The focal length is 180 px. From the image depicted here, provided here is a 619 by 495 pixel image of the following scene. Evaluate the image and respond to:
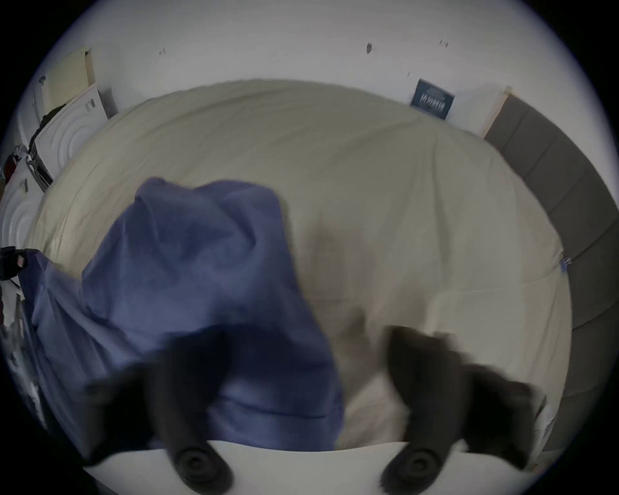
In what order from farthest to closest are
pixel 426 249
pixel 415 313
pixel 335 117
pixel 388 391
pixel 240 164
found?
pixel 335 117 > pixel 240 164 > pixel 426 249 > pixel 415 313 > pixel 388 391

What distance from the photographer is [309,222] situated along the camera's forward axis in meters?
0.139

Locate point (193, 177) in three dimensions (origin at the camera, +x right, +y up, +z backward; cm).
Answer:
(-12.1, 7.3, -15.6)

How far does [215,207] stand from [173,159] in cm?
13.3

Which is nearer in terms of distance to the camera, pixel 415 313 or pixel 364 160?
pixel 415 313

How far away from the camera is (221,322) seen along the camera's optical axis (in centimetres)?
9.4

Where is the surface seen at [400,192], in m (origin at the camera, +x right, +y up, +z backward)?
(0.093, 0.056, -0.166)

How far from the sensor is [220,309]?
97 mm

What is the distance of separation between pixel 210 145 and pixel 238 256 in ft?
0.561

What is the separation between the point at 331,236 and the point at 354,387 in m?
0.106

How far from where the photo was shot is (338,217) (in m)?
0.144

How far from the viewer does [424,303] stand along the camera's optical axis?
4.53 inches

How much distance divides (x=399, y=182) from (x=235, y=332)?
202 millimetres

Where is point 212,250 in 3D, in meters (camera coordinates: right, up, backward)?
(-0.067, -0.002, -0.115)

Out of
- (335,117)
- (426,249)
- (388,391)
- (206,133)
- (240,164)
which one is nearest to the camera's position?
(388,391)

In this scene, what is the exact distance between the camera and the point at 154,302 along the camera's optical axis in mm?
93

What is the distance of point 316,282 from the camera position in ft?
0.386

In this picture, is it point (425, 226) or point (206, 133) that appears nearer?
point (425, 226)

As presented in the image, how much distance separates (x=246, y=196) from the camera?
138 millimetres

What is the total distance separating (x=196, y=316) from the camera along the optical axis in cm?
9.3

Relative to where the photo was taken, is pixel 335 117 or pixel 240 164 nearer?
pixel 240 164

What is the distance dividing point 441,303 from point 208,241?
0.182 meters

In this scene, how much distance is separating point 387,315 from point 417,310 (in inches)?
1.01
